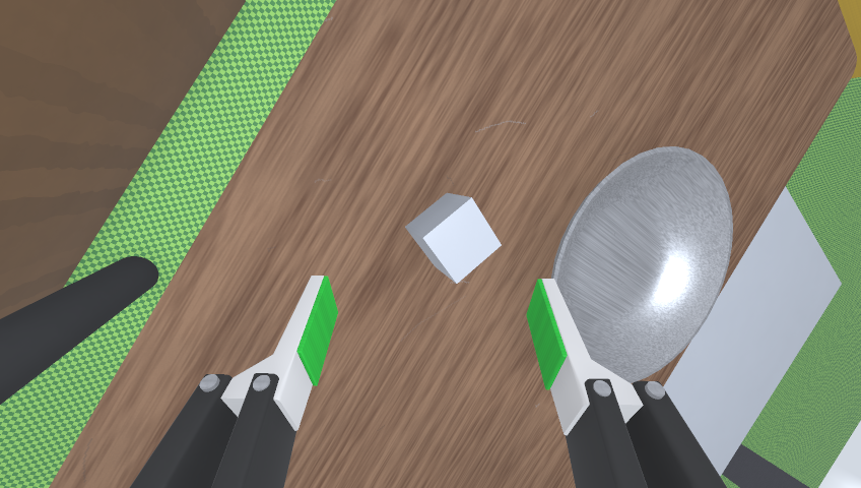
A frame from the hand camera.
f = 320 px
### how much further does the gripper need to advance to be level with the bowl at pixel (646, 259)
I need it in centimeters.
10.1 centimeters

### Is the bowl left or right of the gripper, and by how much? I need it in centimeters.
right: 16.9 centimeters

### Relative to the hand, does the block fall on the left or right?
right

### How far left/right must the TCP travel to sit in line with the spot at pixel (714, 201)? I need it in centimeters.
right: 20.3 centimeters

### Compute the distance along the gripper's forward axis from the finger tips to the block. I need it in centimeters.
3.7 centimeters

